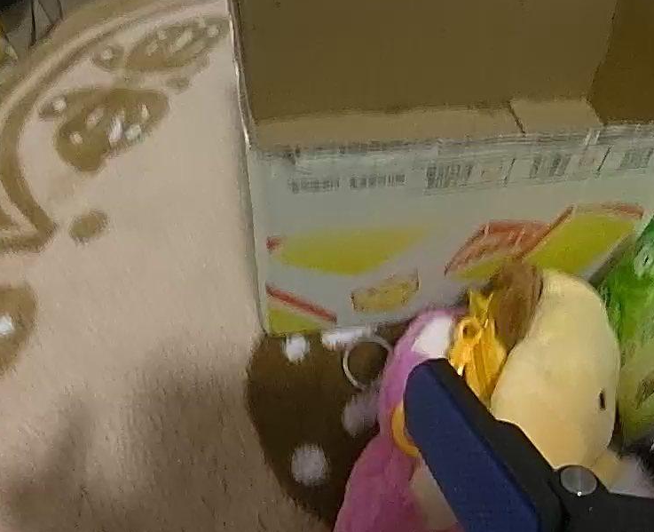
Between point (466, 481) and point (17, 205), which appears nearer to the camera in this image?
point (466, 481)

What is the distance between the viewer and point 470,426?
92 millimetres

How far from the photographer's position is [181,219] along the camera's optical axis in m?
0.280

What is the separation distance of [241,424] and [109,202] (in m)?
0.152

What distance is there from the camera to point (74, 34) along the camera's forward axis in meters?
0.438

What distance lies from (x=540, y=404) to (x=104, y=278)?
0.207 metres

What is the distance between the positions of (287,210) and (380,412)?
77mm

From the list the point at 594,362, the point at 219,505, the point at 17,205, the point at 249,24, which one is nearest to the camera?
the point at 594,362

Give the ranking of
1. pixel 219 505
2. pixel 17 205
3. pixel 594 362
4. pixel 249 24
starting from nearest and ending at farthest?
pixel 594 362 → pixel 219 505 → pixel 249 24 → pixel 17 205

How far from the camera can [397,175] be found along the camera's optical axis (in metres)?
0.156

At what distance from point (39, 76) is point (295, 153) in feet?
1.181

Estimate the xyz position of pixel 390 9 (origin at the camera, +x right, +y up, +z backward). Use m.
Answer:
(0.039, 0.130, -0.263)

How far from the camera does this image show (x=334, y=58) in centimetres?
28.2

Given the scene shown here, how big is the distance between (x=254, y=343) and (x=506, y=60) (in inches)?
8.68

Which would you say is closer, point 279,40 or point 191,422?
point 191,422

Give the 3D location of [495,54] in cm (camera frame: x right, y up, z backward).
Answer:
(10.7, 11.9, -29.9)

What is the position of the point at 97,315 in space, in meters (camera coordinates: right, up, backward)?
(-0.107, -0.025, -0.242)

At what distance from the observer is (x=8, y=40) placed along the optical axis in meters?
0.870

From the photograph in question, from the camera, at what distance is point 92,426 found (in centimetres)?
21.1

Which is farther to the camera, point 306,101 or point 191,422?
point 306,101

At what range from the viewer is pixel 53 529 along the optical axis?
0.600ft

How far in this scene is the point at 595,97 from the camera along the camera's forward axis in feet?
1.085

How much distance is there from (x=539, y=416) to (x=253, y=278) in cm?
15.4
